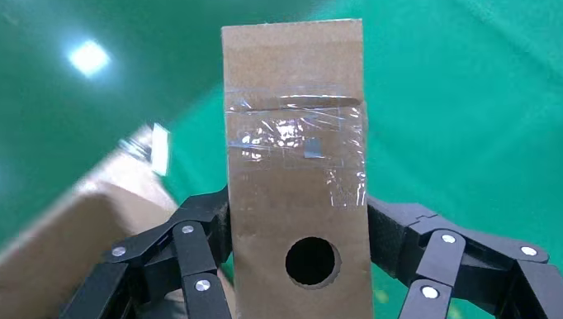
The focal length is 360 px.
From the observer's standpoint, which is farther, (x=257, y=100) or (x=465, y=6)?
(x=465, y=6)

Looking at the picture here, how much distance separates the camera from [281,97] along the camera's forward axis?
13.4 centimetres

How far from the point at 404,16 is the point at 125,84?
1.493ft

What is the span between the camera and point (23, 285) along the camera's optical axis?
37.8cm

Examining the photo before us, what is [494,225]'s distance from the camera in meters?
0.49

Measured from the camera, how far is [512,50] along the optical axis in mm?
561

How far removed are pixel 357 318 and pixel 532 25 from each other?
62.3cm

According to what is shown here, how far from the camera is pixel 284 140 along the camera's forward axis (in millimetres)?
134

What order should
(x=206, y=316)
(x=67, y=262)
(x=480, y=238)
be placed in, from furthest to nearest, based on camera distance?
(x=67, y=262) → (x=480, y=238) → (x=206, y=316)

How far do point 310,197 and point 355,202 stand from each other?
16mm

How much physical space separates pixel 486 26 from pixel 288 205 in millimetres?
584

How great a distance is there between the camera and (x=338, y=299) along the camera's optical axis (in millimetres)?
132

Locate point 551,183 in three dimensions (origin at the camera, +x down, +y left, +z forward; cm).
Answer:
(3.3, -36.4, 49.9)

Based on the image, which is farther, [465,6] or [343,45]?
[465,6]

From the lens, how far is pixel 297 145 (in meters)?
0.13

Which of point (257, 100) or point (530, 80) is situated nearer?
point (257, 100)

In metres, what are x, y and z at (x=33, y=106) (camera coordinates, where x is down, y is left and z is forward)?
(-0.087, 0.403, 0.564)

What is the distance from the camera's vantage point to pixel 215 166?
1.757 feet

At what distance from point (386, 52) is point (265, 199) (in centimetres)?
50.0

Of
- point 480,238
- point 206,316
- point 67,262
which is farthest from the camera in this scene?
point 67,262

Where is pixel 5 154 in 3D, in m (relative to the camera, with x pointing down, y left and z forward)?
(-0.009, 0.439, 0.546)

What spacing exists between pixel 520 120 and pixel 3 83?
2.643 ft

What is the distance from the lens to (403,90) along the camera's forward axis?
552mm
